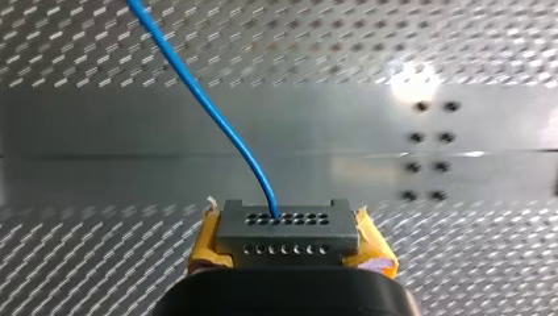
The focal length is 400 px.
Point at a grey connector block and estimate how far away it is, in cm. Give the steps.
Pixel: (308, 238)
Endpoints: (217, 234), (357, 232)
Size in the image = √((357 − 217)² + (234 − 232)²) = 140 px
True size ≈ 3.9 cm
Distance = focal length × true size ÷ size in the image = 400 × 3.9 ÷ 140 = 11.1 cm
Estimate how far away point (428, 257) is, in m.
0.43
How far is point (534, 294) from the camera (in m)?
0.45
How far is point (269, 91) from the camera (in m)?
0.38
